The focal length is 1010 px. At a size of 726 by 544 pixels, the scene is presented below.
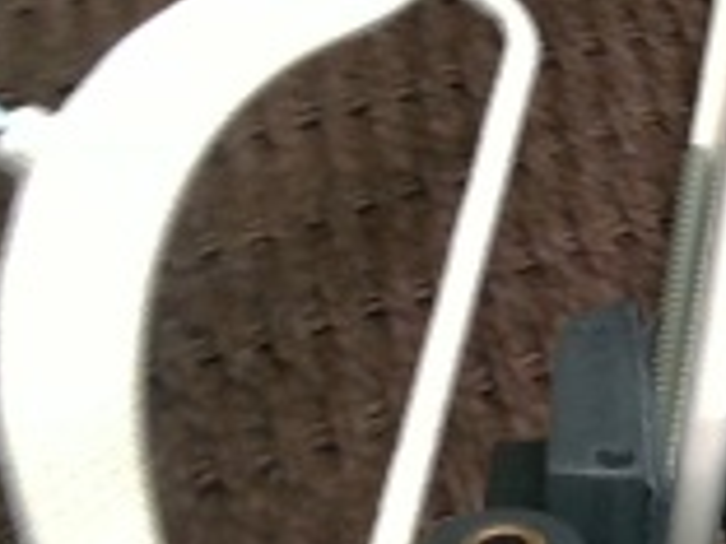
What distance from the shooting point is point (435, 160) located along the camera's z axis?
0.794 feet

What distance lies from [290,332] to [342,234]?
0.085 ft

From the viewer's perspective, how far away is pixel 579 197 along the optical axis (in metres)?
0.235

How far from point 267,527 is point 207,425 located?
2.5 centimetres

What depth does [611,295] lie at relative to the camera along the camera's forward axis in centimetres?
22.3

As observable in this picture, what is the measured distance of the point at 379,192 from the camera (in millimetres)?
239

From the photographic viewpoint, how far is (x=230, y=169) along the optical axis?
0.802ft

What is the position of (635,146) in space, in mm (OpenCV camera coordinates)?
(66, -31, 240)

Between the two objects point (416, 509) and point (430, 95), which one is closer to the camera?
point (416, 509)

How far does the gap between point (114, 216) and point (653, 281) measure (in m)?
0.123

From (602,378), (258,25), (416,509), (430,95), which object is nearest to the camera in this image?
(602,378)

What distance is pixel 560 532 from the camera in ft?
0.226

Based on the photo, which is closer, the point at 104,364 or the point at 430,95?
the point at 104,364

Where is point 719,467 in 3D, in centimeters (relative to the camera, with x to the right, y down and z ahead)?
(3.1, 1.7, 8.3)

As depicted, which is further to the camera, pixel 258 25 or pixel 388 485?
pixel 388 485

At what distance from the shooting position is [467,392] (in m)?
0.215

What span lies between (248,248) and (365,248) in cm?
2.5

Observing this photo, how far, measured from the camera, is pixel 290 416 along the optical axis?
21.5 centimetres

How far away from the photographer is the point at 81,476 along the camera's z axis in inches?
5.67

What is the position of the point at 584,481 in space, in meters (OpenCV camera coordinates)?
(0.017, 0.016, 0.075)

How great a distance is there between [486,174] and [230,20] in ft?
0.264

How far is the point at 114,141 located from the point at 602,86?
0.449ft

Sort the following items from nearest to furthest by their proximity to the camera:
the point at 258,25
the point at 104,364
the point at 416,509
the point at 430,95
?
the point at 104,364
the point at 258,25
the point at 416,509
the point at 430,95
